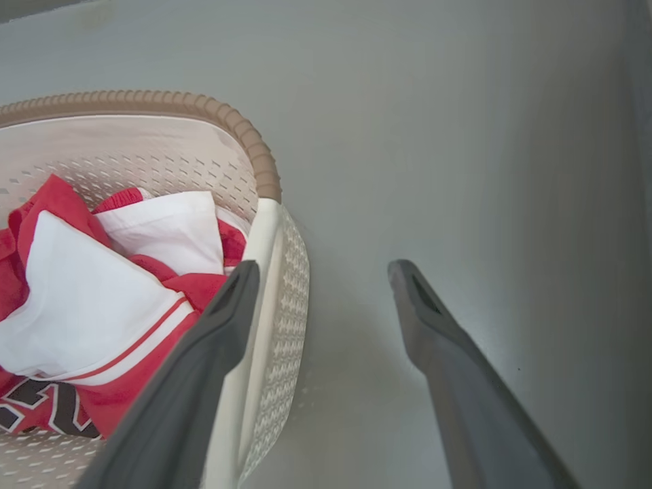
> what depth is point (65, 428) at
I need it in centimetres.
23.8
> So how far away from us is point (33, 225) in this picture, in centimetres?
23.5
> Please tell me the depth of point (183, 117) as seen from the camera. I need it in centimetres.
18.9
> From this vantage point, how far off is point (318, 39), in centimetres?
34.9
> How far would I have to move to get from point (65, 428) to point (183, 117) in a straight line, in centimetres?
24.8
